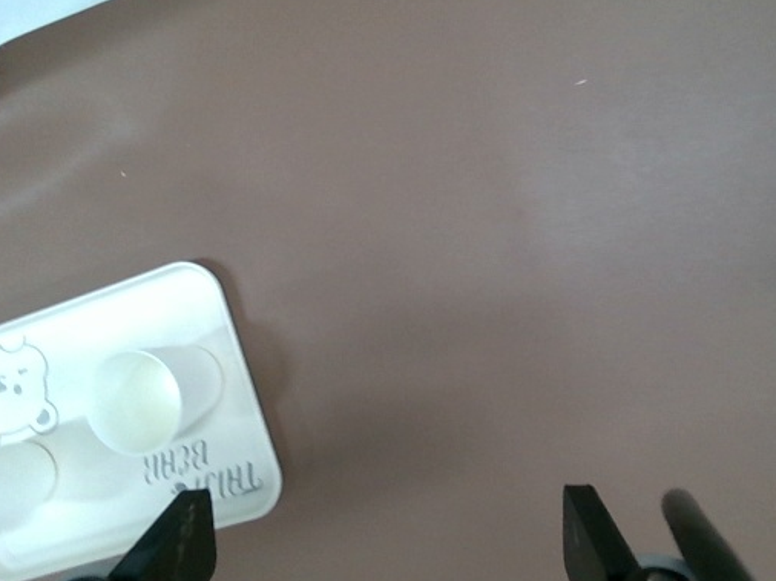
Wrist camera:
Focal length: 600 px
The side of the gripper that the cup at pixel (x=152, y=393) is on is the left.
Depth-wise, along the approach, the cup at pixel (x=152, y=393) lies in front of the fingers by 26.6 cm.
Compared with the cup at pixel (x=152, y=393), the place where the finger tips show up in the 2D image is lower.
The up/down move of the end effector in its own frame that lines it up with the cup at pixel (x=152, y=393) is 5.4 cm down.
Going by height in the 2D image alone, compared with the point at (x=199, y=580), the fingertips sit higher.
